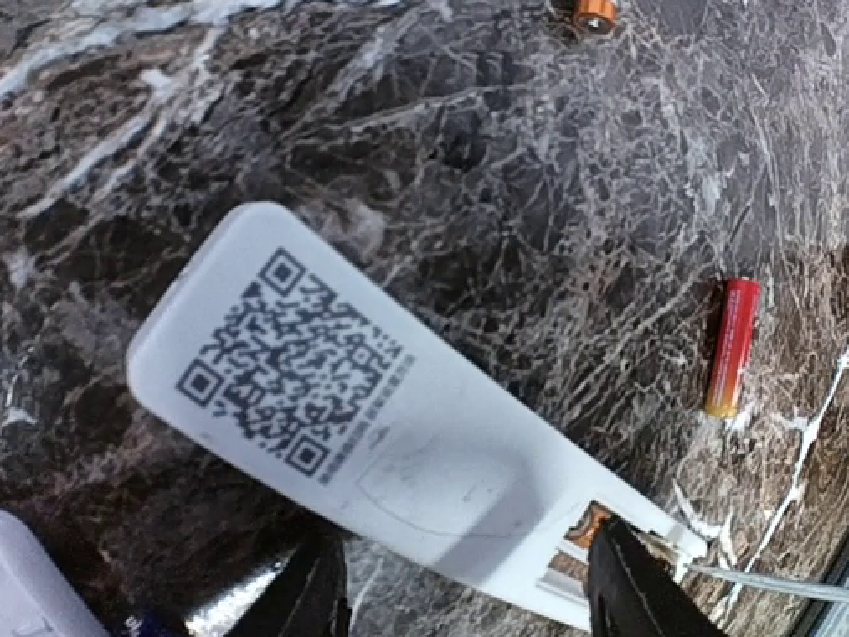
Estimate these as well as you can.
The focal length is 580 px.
When the gripper slides sideways to push the red battery at (740, 309), which side of the gripper leads, right or left, from the camera's view?
Answer: right
Suppose the right side of the image were blacked out. Would the red battery at (740, 309) be hidden?
Answer: yes
